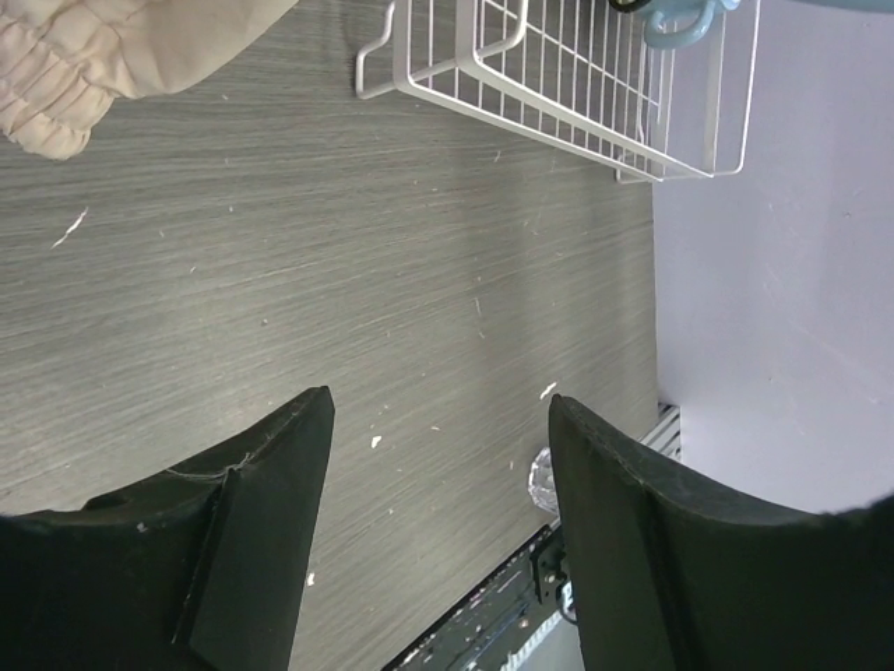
Query: How much does the wrist need to advance for the fingertips to be even with the cream garment at (x=73, y=55)? (in inches) Round it.
Result: 3 inches
Query: What lateral correction lines the TCP up with the cream garment at (x=73, y=55)? (in inches) Round it.
Result: 4 inches left
